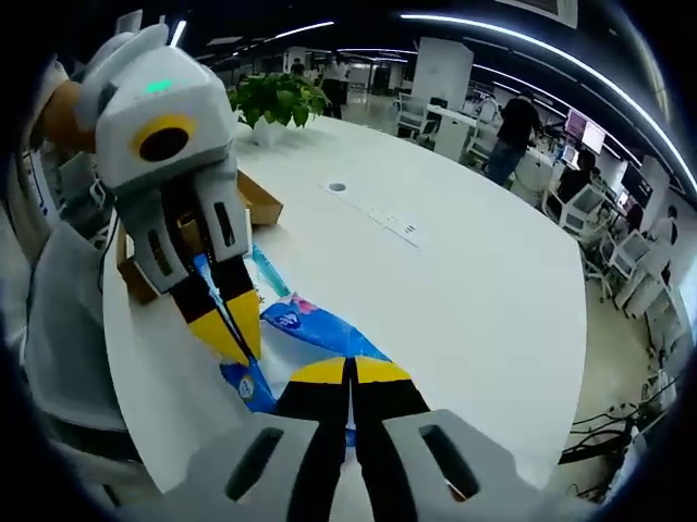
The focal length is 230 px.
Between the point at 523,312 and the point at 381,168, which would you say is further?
the point at 381,168

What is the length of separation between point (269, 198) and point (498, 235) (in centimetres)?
52.6

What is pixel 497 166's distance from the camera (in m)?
2.07

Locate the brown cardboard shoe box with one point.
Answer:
(256, 202)

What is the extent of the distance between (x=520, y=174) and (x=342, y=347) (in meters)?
3.00

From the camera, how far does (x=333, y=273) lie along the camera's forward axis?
1.144ft

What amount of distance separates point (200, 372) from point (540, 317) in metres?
0.55

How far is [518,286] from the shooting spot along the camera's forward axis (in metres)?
0.36

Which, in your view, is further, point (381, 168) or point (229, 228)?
point (381, 168)

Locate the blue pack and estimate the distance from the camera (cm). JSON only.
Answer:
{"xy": [312, 326], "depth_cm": 14.9}

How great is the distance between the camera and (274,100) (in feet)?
1.98

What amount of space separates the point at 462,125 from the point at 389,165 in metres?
2.46

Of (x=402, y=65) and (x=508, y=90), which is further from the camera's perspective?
(x=402, y=65)

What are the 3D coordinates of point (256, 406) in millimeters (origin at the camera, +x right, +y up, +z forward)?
(-59, -95, 114)

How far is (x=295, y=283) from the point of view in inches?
12.95

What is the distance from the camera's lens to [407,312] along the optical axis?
1.015 feet

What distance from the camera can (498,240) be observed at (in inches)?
18.11

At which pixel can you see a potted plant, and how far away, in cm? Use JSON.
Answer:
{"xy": [272, 103], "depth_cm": 60.9}

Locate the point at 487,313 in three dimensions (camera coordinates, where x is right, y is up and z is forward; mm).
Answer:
(223, -92, 314)

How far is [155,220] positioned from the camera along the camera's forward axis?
0.302 feet
